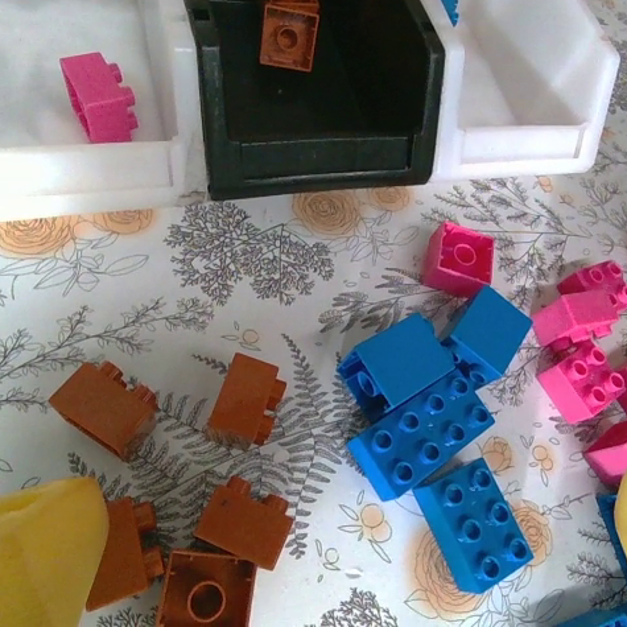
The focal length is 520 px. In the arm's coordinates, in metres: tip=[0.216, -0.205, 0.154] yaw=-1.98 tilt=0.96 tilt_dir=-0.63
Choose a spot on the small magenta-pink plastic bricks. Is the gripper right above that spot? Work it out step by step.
Small magenta-pink plastic bricks: pixel (584, 379)
Where the gripper would land: (269, 536)
Gap right in the image ~ 0.163 m
Gap up in the image ~ 0.077 m
Image right, in the arm's axes = (cos(yaw), sin(yaw)) = (cos(-1.98), sin(-1.98)) = (-0.398, -0.917)
Image up, in the arm's axes = (-sin(yaw), cos(yaw)) = (0.917, -0.398)
Move = gap right * image right + gap up * image up = 0.163 * (-0.398, -0.917) + 0.077 * (0.917, -0.398) = (0.006, -0.180) m
Target = tip + move = (0.216, -0.205) + (0.006, -0.180) = (0.222, -0.385) m
Length of the move = sqrt(0.006**2 + (-0.180)**2) = 0.180 m
Lined up (within 0.02 m)? 0.180 >= 0.02, so no
